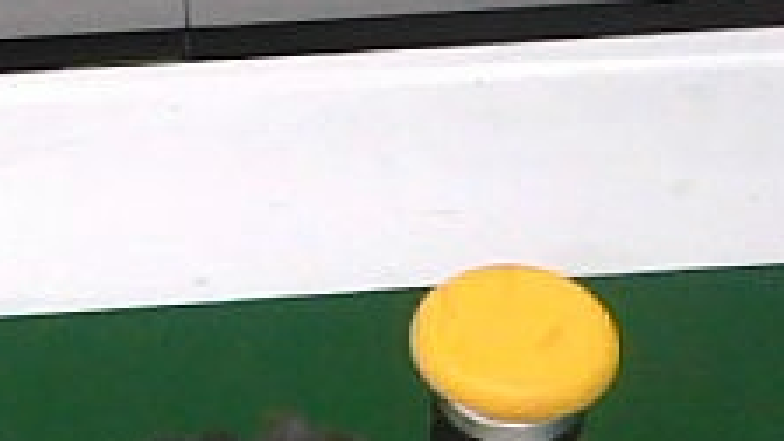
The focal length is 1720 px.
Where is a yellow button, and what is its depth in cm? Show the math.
Position in the image: (516, 341)
Endpoints: (411, 344), (617, 344)
Size in the image = 617 - 411 = 206 px
Physical size: about 3.9 cm
Depth = focal length * physical size / size in the image = 1720 * 3.9 / 206 = 32.6 cm
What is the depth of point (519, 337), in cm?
32.8
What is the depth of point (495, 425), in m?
0.33
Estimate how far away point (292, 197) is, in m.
0.57
